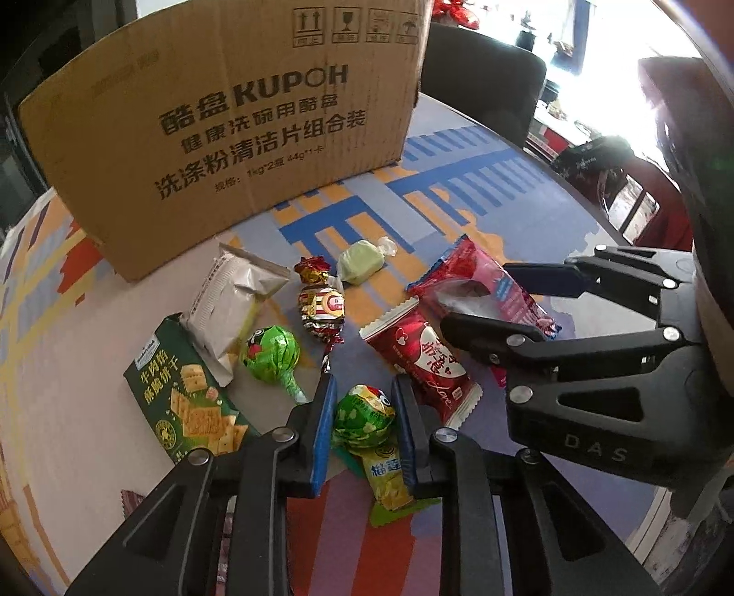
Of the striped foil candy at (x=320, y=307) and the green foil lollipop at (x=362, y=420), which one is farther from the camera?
The striped foil candy
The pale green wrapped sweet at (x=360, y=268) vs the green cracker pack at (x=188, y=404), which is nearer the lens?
The green cracker pack
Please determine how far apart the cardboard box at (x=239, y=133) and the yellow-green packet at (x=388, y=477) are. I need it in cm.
17.9 cm
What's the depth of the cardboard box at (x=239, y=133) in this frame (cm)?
11.7 cm
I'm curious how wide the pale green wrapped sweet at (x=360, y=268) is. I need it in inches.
0.8 in
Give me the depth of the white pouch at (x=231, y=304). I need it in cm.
11.9 cm
